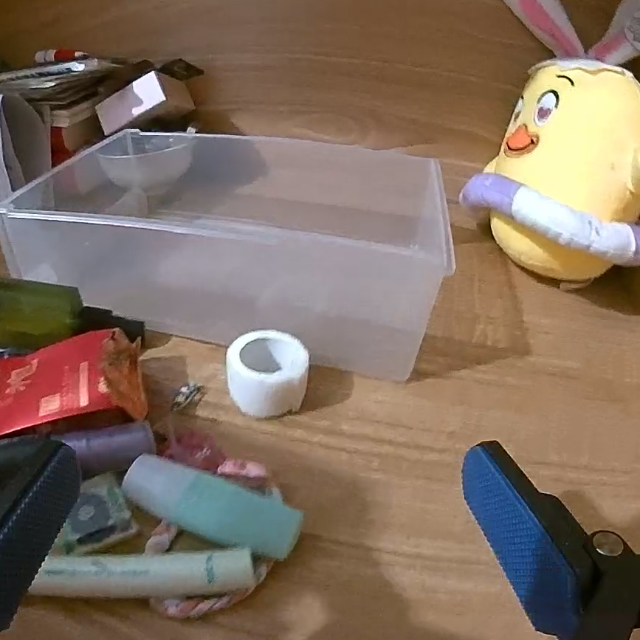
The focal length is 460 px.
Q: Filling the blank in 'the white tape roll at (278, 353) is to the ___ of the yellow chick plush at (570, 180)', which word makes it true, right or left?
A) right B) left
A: B)
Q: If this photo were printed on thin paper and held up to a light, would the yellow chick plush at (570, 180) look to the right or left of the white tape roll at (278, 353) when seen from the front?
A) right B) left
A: A)
